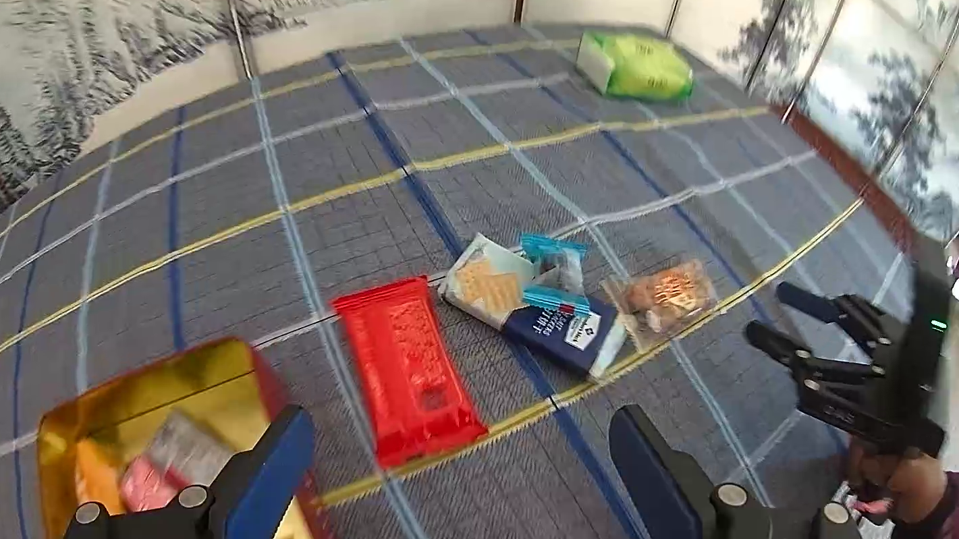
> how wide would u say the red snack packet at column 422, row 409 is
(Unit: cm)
That'd be about 5.1 cm.
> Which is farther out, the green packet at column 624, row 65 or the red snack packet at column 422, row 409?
Probably the green packet.
